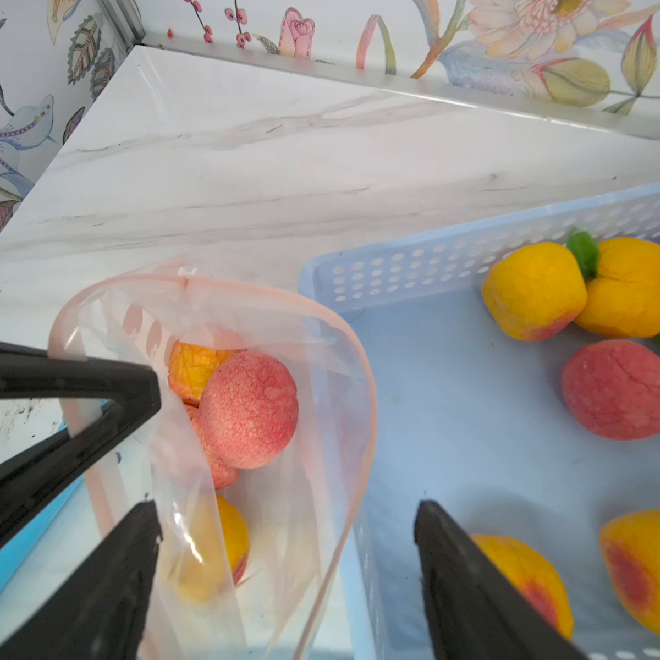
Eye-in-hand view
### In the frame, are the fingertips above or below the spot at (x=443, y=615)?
above

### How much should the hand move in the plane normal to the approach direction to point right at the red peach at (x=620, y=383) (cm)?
right: 20.4 centimetres and down: 4.7 centimetres

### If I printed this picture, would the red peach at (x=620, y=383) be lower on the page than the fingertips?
no

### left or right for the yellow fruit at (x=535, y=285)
right

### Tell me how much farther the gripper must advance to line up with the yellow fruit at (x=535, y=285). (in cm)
16.9 centimetres

